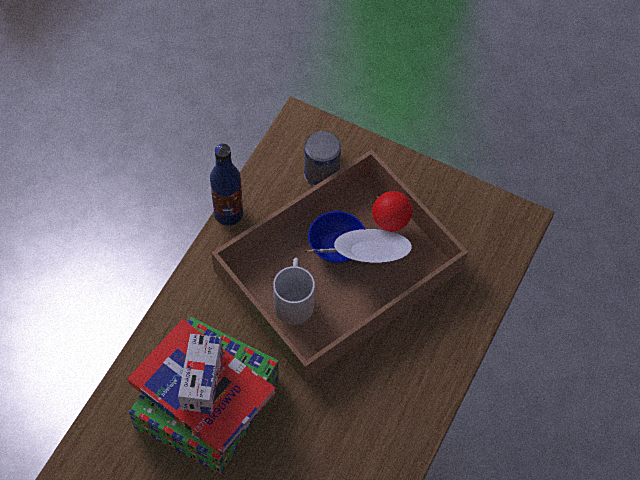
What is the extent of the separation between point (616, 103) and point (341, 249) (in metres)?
1.65

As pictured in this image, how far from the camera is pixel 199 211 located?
3330 millimetres

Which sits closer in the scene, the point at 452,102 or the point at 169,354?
the point at 169,354

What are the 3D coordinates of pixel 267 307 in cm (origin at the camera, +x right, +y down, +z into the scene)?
(-10.3, 13.2, 225.3)

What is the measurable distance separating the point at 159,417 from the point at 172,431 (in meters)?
0.04

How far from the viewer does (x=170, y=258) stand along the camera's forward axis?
128.04 inches

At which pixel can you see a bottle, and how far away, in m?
[226, 188], 2.223 m

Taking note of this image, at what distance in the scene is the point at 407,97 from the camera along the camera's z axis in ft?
11.63

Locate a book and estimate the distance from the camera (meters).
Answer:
[230,395], 2.050 meters

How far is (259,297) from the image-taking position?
89.12 inches

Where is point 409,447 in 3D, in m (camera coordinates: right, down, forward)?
(0.165, 0.383, 2.122)

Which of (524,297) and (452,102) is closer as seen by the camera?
(524,297)

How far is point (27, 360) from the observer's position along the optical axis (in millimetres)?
3091

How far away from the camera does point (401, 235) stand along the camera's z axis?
89.57 inches

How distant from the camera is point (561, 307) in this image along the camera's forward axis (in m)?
3.20

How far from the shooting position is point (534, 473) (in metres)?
2.96

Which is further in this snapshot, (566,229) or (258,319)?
(566,229)

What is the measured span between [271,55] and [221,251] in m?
1.51

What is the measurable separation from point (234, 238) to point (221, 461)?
44.5 centimetres
